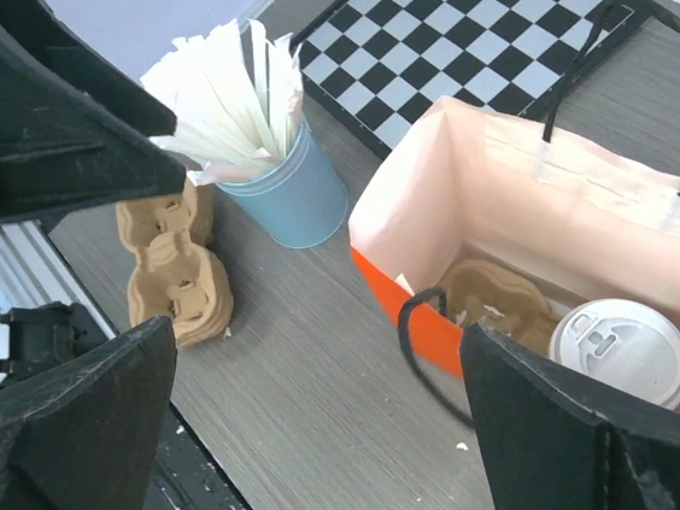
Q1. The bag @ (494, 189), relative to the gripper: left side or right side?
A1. I'd say right.

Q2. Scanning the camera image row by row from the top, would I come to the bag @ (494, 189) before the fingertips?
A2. Yes.

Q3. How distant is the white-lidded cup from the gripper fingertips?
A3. I'd put it at 29.6 cm.

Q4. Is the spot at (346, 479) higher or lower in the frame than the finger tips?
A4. In the frame, the spot at (346, 479) appears lower than the finger tips.

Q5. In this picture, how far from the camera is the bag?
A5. Its depth is about 36.2 cm.

